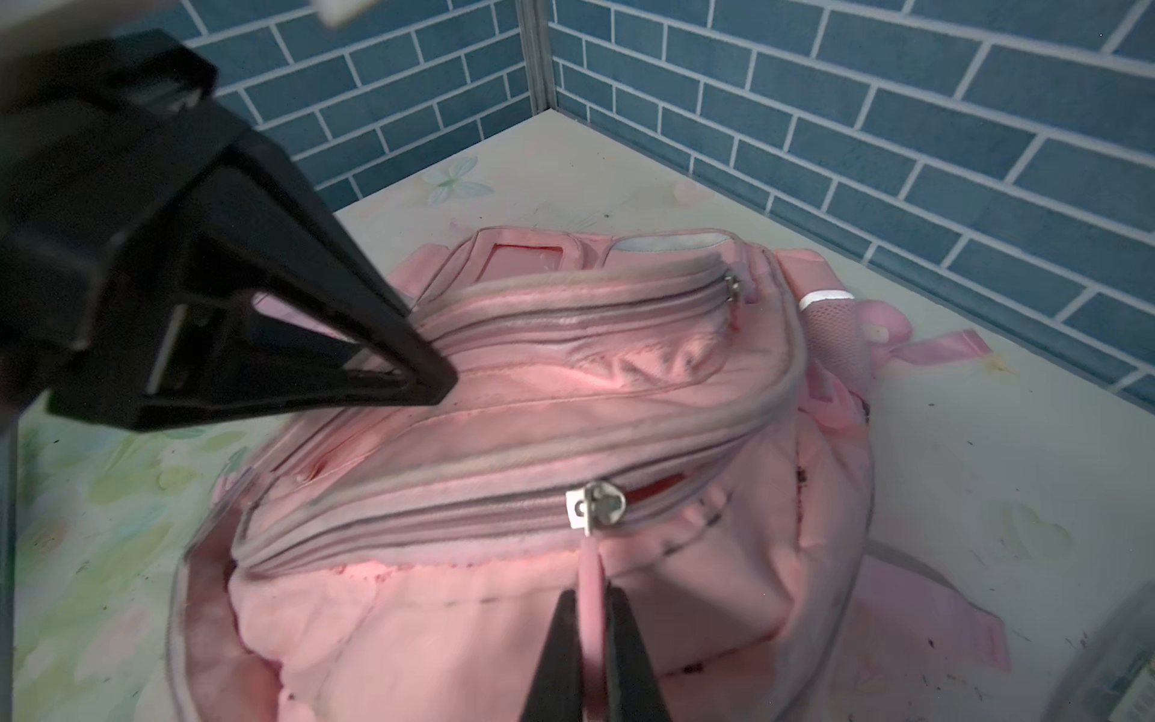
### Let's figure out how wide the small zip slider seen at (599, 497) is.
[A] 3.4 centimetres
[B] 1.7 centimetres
B

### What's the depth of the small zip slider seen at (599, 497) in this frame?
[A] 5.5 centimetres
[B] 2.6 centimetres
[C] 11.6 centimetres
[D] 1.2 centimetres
C

